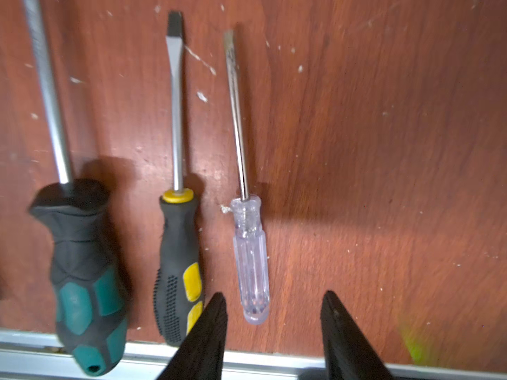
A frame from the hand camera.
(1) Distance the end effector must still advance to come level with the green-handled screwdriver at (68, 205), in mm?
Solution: 24 mm
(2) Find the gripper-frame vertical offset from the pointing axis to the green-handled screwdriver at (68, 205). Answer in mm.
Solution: up 30 mm
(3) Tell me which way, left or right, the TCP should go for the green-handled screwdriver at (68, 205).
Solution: left
